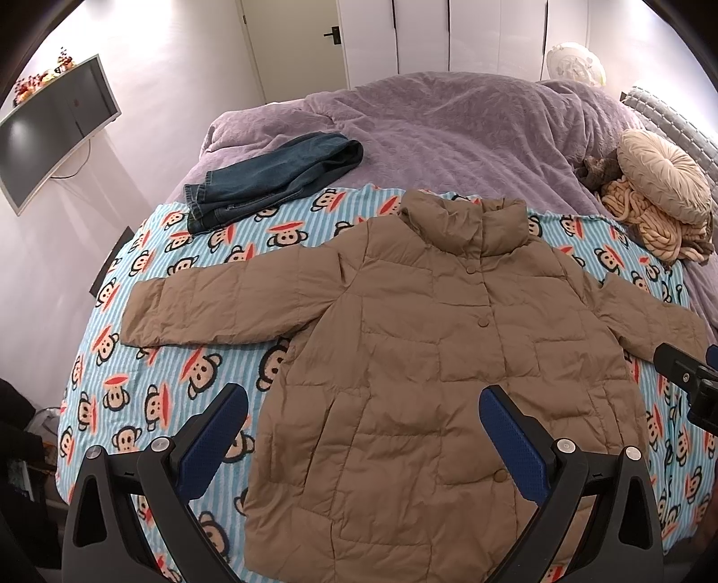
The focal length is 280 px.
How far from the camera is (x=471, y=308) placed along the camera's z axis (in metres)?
0.38

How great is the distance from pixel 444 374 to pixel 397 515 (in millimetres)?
173

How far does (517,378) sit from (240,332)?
37.6 centimetres

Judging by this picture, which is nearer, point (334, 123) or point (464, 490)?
point (464, 490)

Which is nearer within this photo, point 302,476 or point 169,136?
point 302,476

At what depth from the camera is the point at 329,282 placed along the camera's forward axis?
39.3 centimetres

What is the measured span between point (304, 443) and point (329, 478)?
0.05 m

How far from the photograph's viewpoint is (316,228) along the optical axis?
51.1 cm

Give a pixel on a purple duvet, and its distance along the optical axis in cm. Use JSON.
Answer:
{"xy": [448, 130], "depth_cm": 74.2}

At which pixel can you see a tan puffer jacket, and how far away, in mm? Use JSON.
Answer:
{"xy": [430, 350], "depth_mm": 338}

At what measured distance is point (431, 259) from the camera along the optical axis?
42.8 cm

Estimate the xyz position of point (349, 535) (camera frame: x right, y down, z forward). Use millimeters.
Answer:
(-13, 241, 217)

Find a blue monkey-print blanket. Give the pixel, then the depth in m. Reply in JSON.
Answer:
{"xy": [148, 367], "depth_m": 0.372}

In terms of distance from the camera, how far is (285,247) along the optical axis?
446mm

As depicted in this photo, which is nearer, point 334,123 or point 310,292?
point 310,292

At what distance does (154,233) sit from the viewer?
1.772 ft

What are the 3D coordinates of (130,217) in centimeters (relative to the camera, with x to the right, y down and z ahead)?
(-118.6, -45.5, 99.8)

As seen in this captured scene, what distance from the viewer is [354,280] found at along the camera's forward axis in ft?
1.30

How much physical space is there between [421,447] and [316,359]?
166mm

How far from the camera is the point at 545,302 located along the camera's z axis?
0.37 metres
